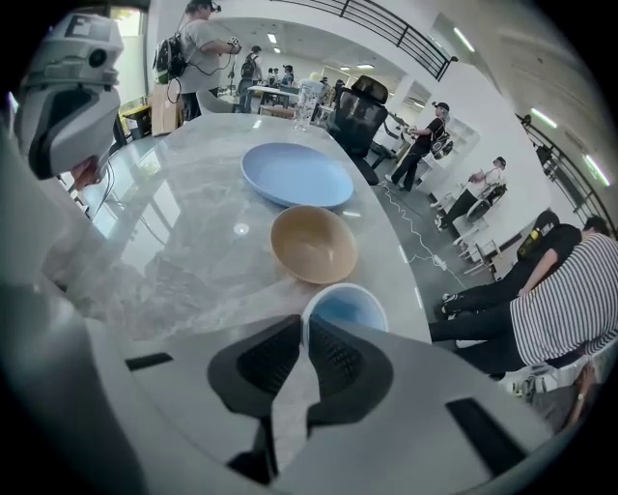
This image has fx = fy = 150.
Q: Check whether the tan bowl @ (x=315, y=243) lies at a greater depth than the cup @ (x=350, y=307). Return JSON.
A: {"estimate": true}
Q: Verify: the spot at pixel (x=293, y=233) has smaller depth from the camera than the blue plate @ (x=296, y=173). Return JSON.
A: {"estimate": true}
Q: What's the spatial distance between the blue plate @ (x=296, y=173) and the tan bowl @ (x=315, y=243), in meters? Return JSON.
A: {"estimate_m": 0.206}
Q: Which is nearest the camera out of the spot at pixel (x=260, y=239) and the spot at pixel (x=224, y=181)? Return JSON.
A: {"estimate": "spot at pixel (x=260, y=239)"}
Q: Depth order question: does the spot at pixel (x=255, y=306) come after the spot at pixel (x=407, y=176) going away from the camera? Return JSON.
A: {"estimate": false}
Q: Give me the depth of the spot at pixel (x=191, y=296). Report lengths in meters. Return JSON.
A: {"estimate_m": 0.155}
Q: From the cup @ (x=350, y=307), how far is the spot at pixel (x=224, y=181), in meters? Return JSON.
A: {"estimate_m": 0.318}
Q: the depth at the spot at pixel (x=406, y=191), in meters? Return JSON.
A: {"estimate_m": 2.441}
